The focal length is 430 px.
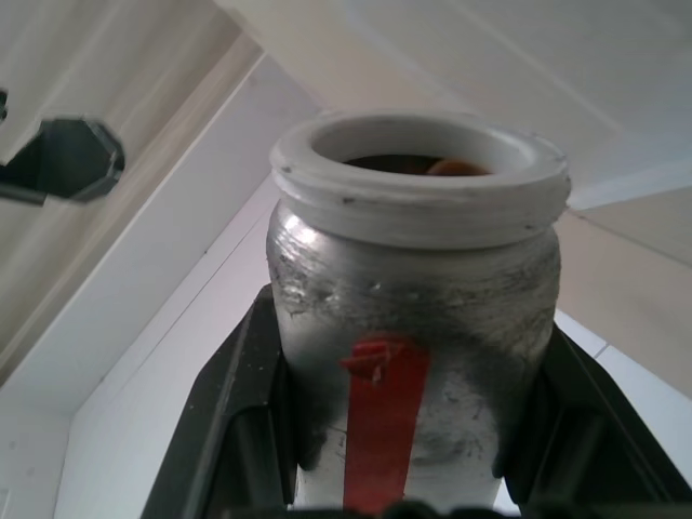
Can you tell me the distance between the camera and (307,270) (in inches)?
2.20

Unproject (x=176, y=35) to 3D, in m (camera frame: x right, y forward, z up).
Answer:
(-0.360, 0.882, 0.473)

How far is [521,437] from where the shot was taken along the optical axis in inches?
2.64

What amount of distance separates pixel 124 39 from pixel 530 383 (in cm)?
105.8

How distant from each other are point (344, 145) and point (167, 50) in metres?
1.006

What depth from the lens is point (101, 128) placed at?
15.8 cm

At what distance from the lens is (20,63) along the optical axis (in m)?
0.856

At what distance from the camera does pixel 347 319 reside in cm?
5.5

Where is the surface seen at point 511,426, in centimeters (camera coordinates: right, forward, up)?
(2.5, 6.5, -2.6)

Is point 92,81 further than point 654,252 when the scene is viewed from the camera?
Yes

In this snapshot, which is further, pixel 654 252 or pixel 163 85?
pixel 163 85

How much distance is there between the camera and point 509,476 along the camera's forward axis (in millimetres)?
71

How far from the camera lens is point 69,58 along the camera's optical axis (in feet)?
2.852

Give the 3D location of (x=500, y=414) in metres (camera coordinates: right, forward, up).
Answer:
(0.022, 0.062, -0.023)

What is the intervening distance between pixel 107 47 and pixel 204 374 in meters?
1.045

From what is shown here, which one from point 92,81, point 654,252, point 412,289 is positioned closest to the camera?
point 412,289

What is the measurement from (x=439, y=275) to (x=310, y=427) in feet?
0.106

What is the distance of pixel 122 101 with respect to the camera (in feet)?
3.010

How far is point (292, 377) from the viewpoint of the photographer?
0.212 ft

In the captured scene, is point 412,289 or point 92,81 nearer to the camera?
point 412,289

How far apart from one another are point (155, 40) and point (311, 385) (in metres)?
1.029

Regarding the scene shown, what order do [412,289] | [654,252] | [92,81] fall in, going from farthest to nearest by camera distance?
[92,81], [654,252], [412,289]

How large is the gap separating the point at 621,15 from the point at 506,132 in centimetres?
8.5
